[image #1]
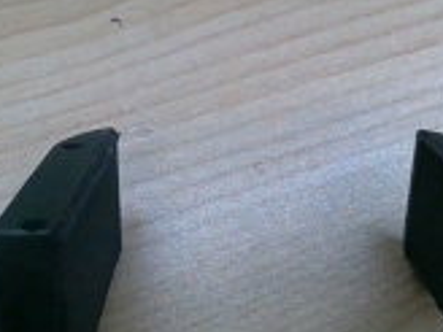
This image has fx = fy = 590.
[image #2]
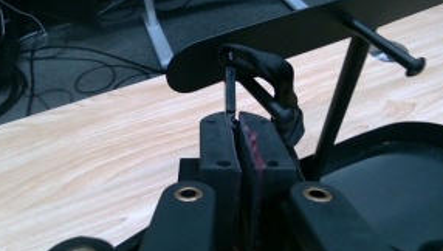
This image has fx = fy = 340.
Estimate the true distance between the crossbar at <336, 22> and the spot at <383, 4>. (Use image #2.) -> The distance separating the crossbar at <336, 22> and the spot at <383, 4> is roughly 2.9 cm.
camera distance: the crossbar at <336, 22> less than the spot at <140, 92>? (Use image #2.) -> Yes
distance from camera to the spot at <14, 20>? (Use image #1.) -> The z-distance from the camera to the spot at <14, 20> is 13.3 cm.
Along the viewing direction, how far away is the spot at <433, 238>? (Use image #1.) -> The distance between the lens and the spot at <433, 238> is 8.6 cm.
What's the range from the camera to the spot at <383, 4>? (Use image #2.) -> Along the camera's viewing axis, the spot at <383, 4> is 16.7 cm out.
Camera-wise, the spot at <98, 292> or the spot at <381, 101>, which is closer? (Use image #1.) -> When the spot at <98, 292> and the spot at <381, 101> are compared by distance to the camera, the closer is the spot at <98, 292>.
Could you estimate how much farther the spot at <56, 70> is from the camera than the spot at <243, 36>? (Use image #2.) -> The distance from the camera to the spot at <56, 70> exceeds that to the spot at <243, 36> by 134.6 cm.
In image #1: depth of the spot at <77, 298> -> The spot at <77, 298> sits 7.2 cm from the camera.
